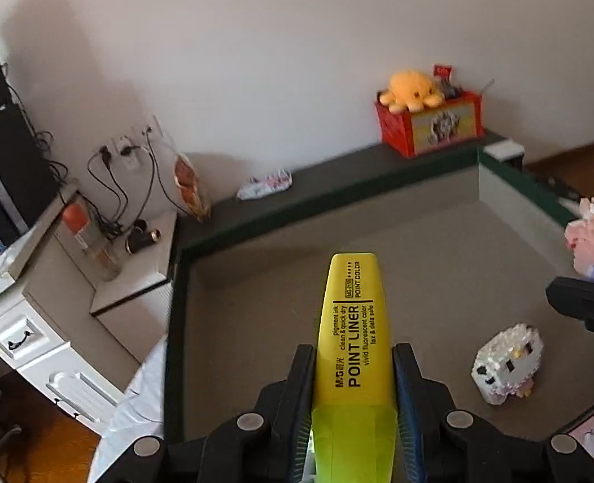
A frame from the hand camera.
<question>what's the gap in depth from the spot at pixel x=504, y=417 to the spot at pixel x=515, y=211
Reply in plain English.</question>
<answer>About 9.5 centimeters.</answer>
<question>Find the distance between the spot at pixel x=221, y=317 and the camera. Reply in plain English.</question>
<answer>I'd say 28.0 centimeters.</answer>
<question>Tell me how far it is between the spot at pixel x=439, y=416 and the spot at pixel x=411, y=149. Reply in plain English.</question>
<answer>110.4 centimeters or so.</answer>
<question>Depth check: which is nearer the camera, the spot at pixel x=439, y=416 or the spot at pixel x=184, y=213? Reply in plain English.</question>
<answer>The spot at pixel x=439, y=416, by the look of it.</answer>
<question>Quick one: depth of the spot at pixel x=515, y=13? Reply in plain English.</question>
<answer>Roughly 101.6 centimeters from the viewpoint.</answer>
